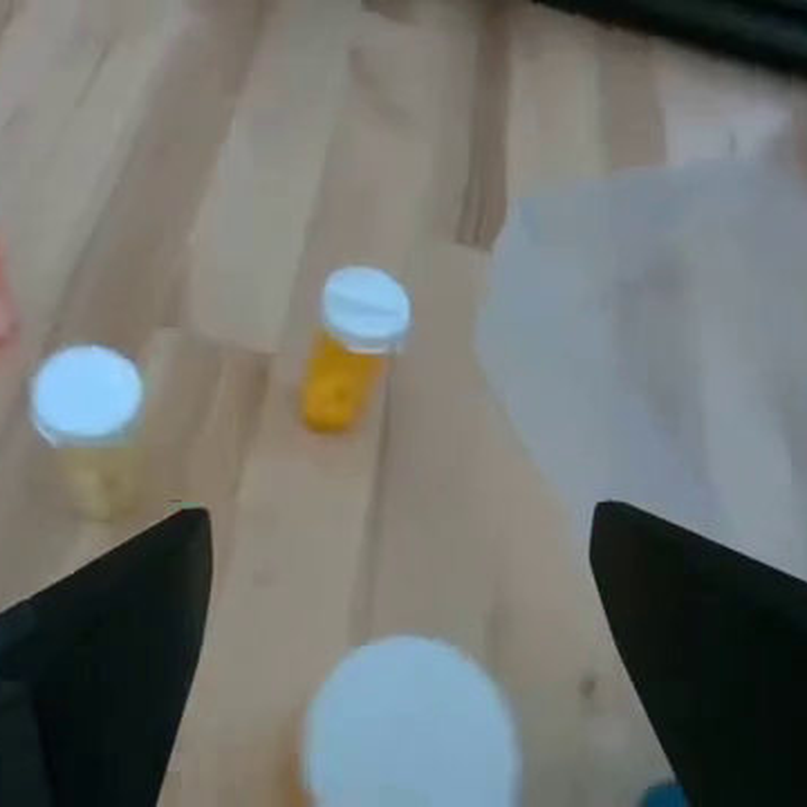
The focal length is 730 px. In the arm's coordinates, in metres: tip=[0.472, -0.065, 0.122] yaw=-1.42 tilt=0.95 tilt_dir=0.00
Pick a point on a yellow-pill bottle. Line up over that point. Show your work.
Yellow-pill bottle: pixel (362, 294)
Going straight down, the gripper lands at: (279, 707)
Gap right in the picture ≈ 0.009 m
Gap up in the picture ≈ 0.101 m
Picture right, in the arm's axes = (cos(yaw), sin(yaw)) = (cos(-1.42), sin(-1.42)) = (0.150, -0.989)
Picture up, in the arm's axes = (-sin(yaw), cos(yaw)) = (0.989, 0.150)
Move = gap right * picture right + gap up * picture up = 0.009 * (0.150, -0.989) + 0.101 * (0.989, 0.150) = (0.101, 0.006) m
Goal = tip + move = (0.472, -0.065) + (0.101, 0.006) = (0.573, -0.059) m
Distance to move = sqrt(0.101^2 + 0.006^2) = 0.101 m
Lined up before the move (within 0.02 m)? 0.101 >= 0.02, so no
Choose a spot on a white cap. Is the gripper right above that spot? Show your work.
White cap: pixel (88, 379)
Going straight down, the gripper lands at: (279, 707)
Gap right in the picture ≈ -0.061 m
Gap up in the picture ≈ 0.061 m
Picture right, in the arm's axes = (cos(yaw), sin(yaw)) = (cos(-1.42), sin(-1.42)) = (0.150, -0.989)
Picture up, in the arm's axes = (-sin(yaw), cos(yaw)) = (0.989, 0.150)
Move = gap right * picture right + gap up * picture up = -0.061 * (0.150, -0.989) + 0.061 * (0.989, 0.150) = (0.051, 0.069) m
Goal = tip + move = (0.472, -0.065) + (0.051, 0.069) = (0.523, 0.004) m
Distance to move = sqrt(0.051^2 + 0.069^2) = 0.086 m
Lined up (within 0.02 m)? 0.086 >= 0.02, so no
